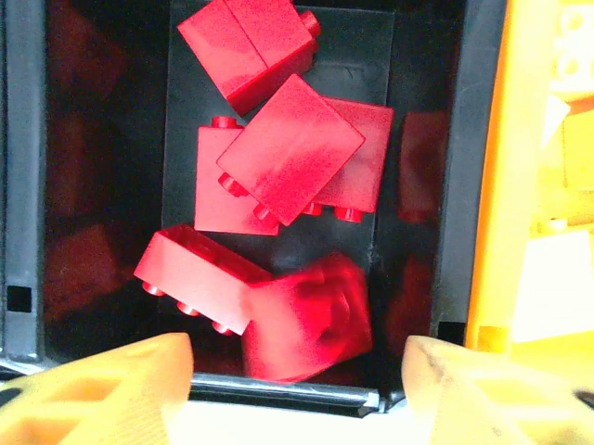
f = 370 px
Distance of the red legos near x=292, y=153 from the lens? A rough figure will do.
12 cm
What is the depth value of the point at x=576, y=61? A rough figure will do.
14 cm
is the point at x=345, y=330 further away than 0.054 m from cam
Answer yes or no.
yes
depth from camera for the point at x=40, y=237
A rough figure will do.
9 cm
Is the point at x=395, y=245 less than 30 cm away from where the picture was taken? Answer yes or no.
yes
